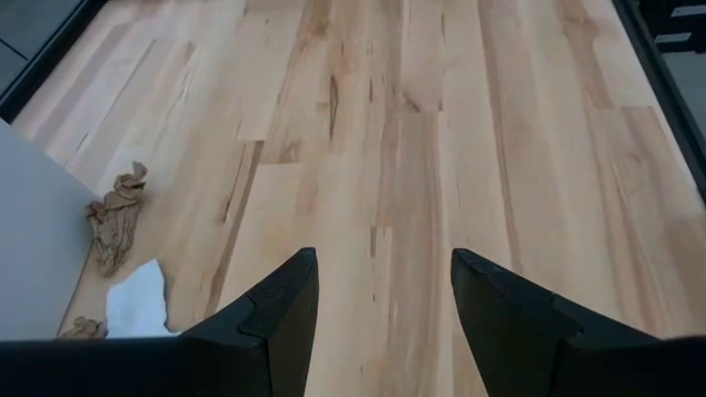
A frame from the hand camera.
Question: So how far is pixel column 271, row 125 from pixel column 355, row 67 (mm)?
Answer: 115

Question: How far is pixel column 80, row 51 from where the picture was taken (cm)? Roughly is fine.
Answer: 53

